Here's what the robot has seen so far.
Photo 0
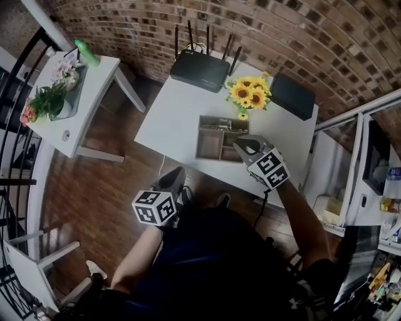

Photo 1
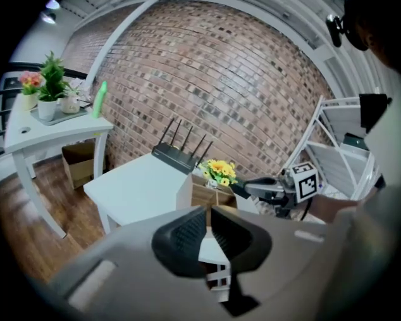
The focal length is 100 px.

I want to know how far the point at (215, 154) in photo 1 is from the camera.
Roughly 710 mm.
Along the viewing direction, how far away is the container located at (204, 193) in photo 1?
293 mm.
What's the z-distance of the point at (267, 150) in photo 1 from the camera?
663 mm, roughly.
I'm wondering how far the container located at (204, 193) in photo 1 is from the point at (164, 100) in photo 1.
Roughly 691 mm in a straight line.
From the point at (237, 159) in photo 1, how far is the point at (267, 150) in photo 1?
Around 258 mm, point to point.
